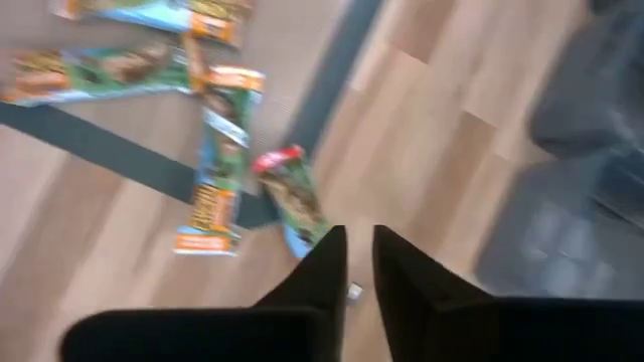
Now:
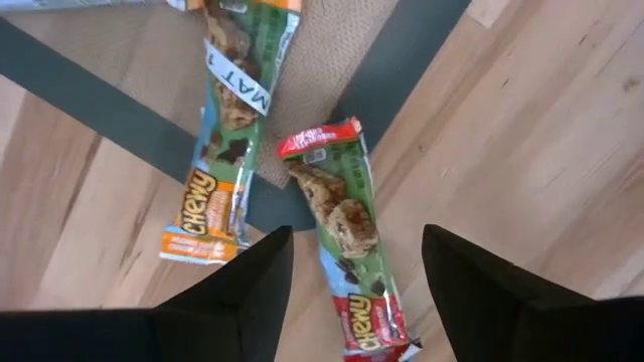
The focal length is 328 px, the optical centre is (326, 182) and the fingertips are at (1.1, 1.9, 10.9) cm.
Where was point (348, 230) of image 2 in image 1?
[304, 210]
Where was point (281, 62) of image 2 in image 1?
[250, 118]
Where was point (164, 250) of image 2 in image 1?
[178, 247]
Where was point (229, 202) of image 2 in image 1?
[227, 203]
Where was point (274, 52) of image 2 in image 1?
[247, 112]
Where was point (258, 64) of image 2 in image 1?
[239, 119]
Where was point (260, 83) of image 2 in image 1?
[243, 129]
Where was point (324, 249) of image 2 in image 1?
[289, 228]
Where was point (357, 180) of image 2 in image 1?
[306, 180]
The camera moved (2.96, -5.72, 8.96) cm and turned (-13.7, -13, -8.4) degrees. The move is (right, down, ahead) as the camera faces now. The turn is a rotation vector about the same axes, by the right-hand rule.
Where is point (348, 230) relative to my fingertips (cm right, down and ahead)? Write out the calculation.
In image 1: (304, 210)
Lens distortion: small
Without the rotation = (304, 210) rotated by (13.7, 13, 8.4) degrees = (381, 133)
Parallax in y = 133 - 230 = -97 px
Pixels from centre = 133 - 182 = -49 px
Depth = (focal length * move down - pixels from centre * move ahead) / parallax = (328 * (-5.72) - (-49) * 8.96) / (-97) = (-1876.16 - (-439.04)) / (-97) = -1437.12 / (-97) = 14.8 cm
Right of the camera = (x - centre x) * depth / focal length = (348 - 326) * 14.8 / 328 = 1.0 cm
Down from the camera = (y - centre y) * depth / focal length = (230 - 182) * 14.8 / 328 = 2.2 cm
Offset = (right, down, depth) - fingertips = (1.0, 2.2, 14.8) - (1.1, 1.9, 10.9) = (-0.1, 0.3, 3.9) cm
Between the fingers? no
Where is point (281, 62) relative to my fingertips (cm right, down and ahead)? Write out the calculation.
In image 1: (250, 118)
Lens distortion: small
Without the rotation = (250, 118) rotated by (13.7, 13, 8.4) degrees = (339, 28)
Parallax in x = 339 - 281 = 58 px
Pixels from centre = 339 - 326 = 13 px
Depth = (focal length * move right - pixels from centre * move ahead) / parallax = (328 * 2.96 - 13 * 8.96) / 58 = (970.88 - 116.48) / 58 = 854.4 / 58 = 14.7 cm
Right of the camera = (x - centre x) * depth / focal length = (281 - 326) * 14.7 / 328 = -2.0 cm
Down from the camera = (y - centre y) * depth / focal length = (62 - 182) * 14.7 / 328 = -5.4 cm
Offset = (right, down, depth) - fingertips = (-2.0, -5.4, 14.7) - (1.1, 1.9, 10.9) = (-3.1, -7.3, 3.8) cm
Between the fingers? no
